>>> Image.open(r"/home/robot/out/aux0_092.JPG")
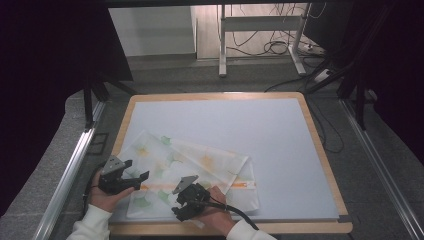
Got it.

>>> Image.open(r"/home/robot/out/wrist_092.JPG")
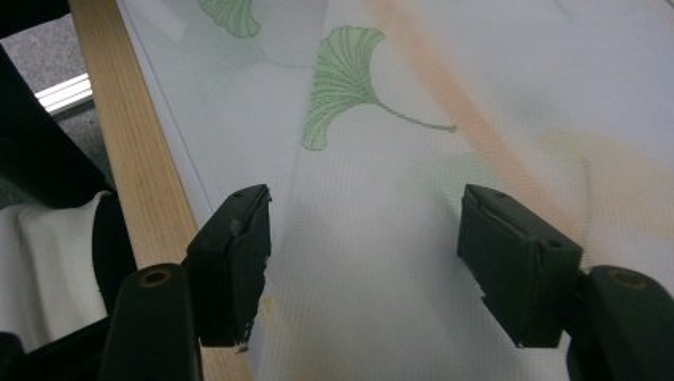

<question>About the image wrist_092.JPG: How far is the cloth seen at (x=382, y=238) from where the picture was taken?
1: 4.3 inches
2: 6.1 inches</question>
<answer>1: 4.3 inches</answer>
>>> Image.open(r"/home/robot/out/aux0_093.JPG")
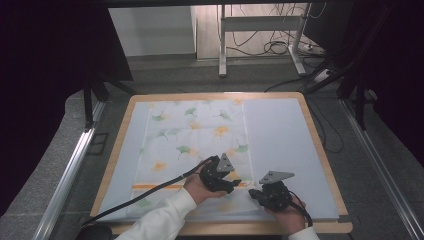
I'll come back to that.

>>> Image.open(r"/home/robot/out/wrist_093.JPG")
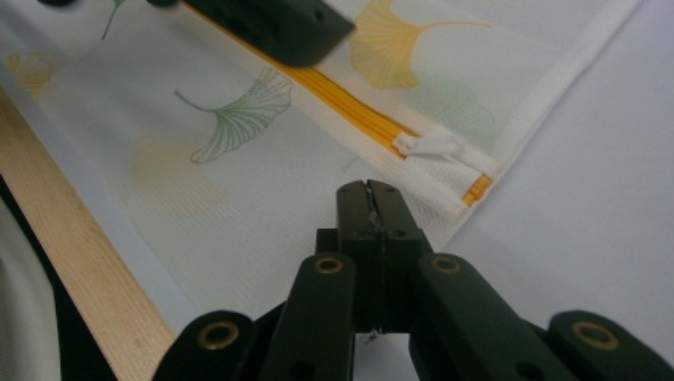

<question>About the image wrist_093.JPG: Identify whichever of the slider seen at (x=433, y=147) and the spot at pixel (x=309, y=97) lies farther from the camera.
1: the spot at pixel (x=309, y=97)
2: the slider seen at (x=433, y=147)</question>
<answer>1: the spot at pixel (x=309, y=97)</answer>
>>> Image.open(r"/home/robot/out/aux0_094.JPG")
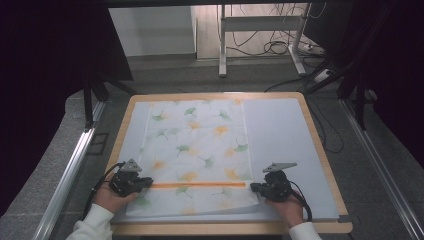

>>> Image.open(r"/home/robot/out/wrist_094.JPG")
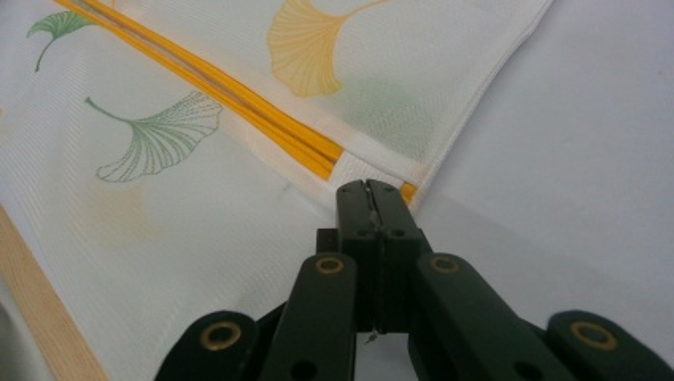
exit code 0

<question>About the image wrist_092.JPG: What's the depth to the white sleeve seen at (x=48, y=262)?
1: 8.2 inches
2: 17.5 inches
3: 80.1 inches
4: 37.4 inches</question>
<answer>1: 8.2 inches</answer>
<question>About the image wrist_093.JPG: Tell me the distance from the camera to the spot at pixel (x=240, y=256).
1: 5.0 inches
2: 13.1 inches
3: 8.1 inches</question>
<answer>1: 5.0 inches</answer>
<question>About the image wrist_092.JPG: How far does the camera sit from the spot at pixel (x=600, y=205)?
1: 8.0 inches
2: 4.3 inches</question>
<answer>2: 4.3 inches</answer>
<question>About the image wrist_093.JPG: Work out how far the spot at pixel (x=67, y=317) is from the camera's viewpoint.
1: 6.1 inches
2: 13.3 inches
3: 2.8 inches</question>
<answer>1: 6.1 inches</answer>
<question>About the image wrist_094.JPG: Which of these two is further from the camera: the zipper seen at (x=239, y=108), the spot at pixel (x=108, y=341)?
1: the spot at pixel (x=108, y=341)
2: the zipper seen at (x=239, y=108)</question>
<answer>2: the zipper seen at (x=239, y=108)</answer>
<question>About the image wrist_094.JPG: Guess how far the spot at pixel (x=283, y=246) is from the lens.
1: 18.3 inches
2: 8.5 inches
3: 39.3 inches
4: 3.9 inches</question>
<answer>4: 3.9 inches</answer>
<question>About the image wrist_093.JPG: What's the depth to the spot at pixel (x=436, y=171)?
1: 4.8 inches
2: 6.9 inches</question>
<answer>1: 4.8 inches</answer>
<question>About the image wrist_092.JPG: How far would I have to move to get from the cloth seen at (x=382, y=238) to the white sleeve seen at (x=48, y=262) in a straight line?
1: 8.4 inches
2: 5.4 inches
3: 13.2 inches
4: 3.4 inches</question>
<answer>1: 8.4 inches</answer>
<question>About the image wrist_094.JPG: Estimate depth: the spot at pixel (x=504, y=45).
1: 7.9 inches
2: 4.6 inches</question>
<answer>2: 4.6 inches</answer>
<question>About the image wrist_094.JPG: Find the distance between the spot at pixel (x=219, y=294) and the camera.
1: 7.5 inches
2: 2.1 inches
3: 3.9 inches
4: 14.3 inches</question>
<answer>3: 3.9 inches</answer>
